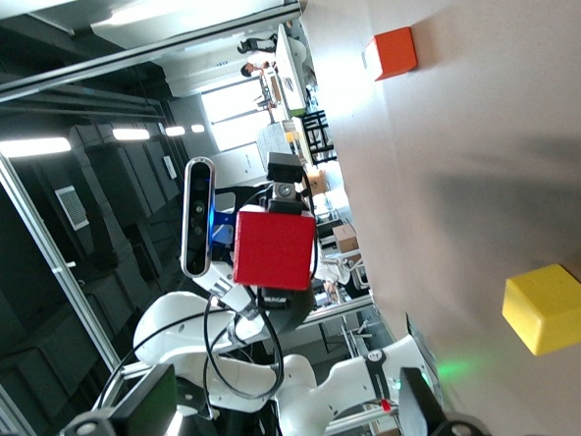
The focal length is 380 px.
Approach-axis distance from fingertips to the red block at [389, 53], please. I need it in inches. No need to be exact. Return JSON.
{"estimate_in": 13}
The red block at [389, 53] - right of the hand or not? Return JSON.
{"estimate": true}
